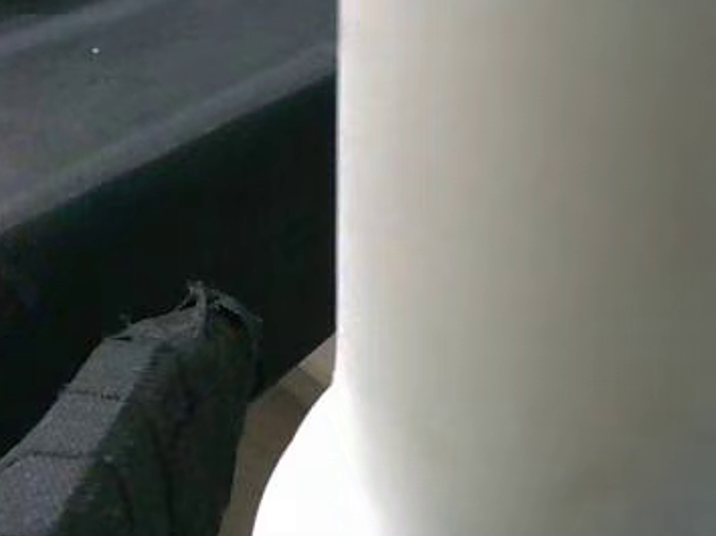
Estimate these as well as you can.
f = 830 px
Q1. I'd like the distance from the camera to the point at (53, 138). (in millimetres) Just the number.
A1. 248

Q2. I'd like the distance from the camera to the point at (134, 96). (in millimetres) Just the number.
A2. 265

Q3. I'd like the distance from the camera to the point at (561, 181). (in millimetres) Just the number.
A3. 52

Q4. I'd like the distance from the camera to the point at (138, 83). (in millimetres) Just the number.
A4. 269

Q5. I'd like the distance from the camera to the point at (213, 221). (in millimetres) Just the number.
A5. 261

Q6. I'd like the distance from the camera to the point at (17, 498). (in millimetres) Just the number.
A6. 66

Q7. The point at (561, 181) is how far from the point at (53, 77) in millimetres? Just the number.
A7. 245

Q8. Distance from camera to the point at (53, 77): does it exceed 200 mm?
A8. Yes.

